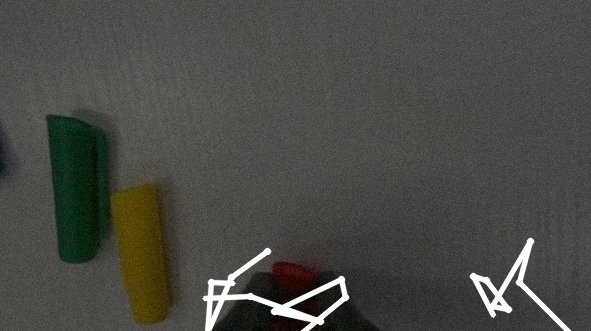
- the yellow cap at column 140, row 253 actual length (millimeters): 40
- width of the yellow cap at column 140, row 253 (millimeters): 13
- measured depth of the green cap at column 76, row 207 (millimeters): 153
